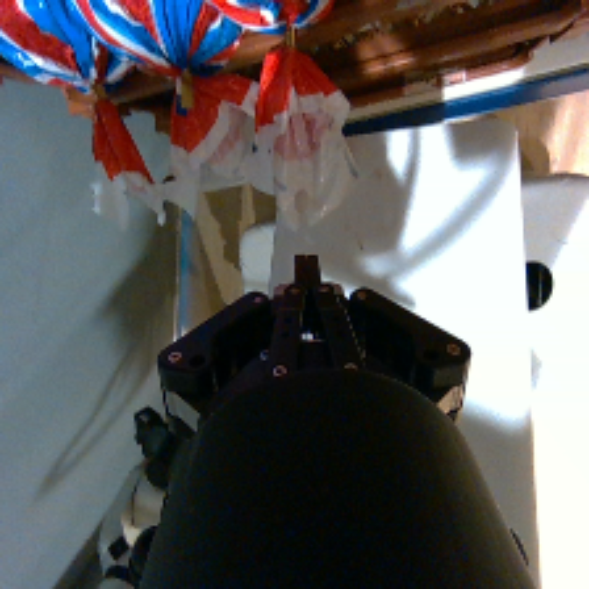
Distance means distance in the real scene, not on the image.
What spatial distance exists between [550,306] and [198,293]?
698 millimetres

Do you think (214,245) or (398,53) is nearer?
(398,53)

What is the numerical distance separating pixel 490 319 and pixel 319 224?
0.134 metres

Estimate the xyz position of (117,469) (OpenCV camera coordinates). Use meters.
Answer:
(-0.312, 0.239, 0.642)

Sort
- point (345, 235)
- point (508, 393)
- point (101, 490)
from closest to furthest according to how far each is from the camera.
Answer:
1. point (508, 393)
2. point (345, 235)
3. point (101, 490)

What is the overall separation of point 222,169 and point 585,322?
0.495 meters

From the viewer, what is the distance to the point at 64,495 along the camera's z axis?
51.2 cm

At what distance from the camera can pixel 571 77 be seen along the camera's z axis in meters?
0.500

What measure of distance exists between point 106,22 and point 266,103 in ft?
0.378

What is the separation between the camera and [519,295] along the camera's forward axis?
9.38 inches

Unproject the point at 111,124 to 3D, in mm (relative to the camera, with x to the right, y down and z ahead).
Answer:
(-157, -110, 314)

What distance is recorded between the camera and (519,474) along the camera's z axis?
0.709 ft

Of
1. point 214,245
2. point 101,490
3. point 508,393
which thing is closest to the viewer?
point 508,393

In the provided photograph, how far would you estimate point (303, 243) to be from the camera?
294 mm

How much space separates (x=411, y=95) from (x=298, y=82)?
0.342 m

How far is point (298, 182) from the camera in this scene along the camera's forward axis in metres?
0.296

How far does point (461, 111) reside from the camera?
0.547 meters

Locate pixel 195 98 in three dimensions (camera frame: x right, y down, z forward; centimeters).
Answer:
(-7.6, -11.6, 28.7)

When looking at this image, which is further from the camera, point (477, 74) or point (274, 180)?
point (477, 74)

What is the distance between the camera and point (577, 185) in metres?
0.455

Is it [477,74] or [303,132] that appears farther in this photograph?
[477,74]

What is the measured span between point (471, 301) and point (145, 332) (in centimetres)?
61.2

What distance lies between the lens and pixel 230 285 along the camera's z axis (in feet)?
2.788
